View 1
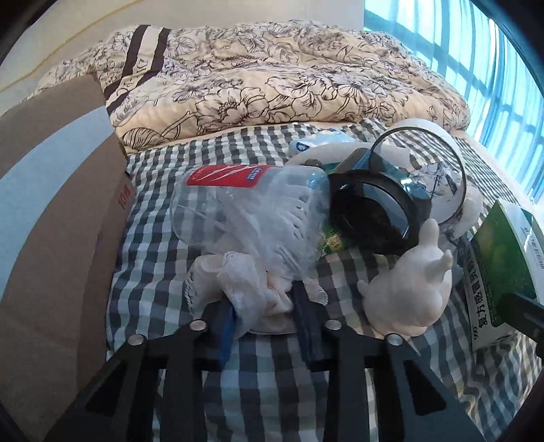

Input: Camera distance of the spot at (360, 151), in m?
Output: 0.125
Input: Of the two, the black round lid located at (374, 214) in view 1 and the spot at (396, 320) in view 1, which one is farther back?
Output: black round lid located at (374, 214) in view 1
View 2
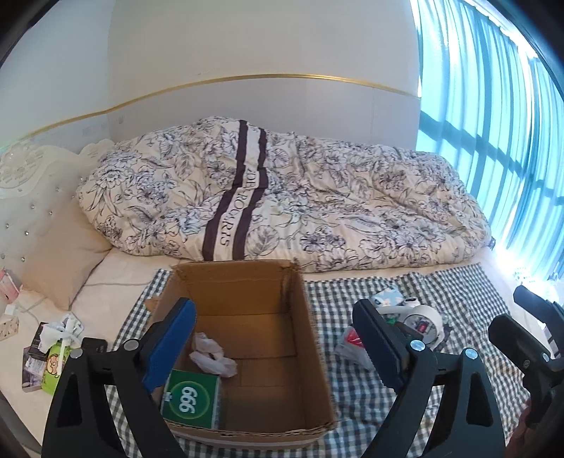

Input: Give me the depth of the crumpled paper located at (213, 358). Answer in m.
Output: 0.342
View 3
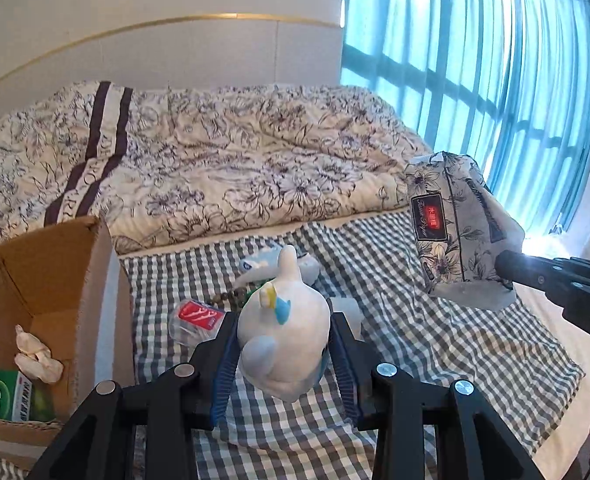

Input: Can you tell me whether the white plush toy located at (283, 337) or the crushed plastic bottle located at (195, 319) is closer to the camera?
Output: white plush toy
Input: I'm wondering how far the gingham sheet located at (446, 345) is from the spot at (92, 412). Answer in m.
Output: 0.398
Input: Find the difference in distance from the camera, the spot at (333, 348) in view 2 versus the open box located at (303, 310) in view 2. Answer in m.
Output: 0.069
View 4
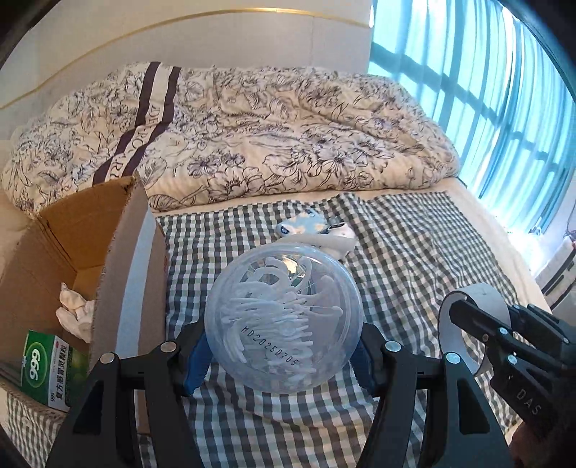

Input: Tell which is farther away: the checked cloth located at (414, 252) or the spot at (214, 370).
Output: checked cloth located at (414, 252)
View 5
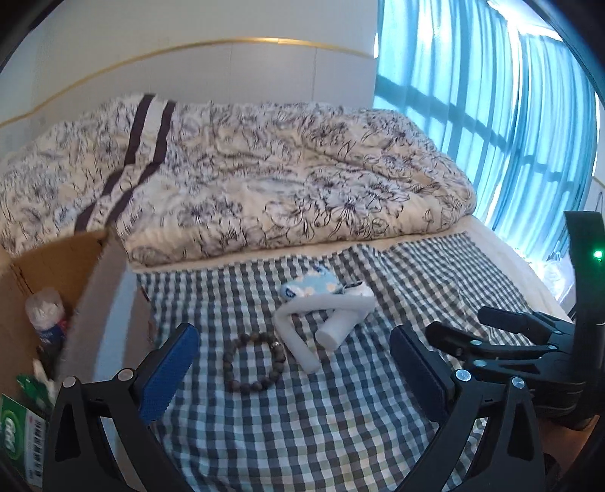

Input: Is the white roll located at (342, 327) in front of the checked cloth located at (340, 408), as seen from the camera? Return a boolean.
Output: false
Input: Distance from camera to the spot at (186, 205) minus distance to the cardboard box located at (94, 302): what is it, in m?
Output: 0.274
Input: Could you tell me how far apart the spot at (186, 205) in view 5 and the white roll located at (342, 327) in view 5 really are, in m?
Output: 0.344
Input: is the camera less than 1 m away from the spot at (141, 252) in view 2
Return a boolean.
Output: true
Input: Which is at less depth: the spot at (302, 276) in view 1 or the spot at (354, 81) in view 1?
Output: spot at (302, 276) in view 1
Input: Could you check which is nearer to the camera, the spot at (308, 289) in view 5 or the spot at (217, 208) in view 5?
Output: spot at (308, 289) in view 5
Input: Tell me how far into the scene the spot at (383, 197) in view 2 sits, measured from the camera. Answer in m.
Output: 0.716
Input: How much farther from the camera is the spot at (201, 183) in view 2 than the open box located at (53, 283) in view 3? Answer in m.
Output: 0.449
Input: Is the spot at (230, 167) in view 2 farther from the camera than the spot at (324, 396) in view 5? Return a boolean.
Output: true
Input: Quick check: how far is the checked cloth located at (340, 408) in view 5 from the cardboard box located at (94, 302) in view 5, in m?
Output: 0.245
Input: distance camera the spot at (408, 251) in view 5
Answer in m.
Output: 0.399
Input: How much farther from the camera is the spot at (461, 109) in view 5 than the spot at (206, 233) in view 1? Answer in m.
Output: 0.965
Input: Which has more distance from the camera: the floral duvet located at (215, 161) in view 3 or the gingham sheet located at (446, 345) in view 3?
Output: floral duvet
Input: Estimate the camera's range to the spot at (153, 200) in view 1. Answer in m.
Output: 0.199
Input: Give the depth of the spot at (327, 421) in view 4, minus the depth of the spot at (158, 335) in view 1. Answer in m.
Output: 0.065
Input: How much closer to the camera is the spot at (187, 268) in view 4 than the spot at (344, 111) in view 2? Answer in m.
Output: 0.689
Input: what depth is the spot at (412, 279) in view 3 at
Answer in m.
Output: 0.423
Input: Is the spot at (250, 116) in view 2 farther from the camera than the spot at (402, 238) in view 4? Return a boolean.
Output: true
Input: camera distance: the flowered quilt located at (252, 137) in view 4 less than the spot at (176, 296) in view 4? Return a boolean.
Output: false
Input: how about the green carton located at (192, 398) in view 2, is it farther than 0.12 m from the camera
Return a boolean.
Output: true
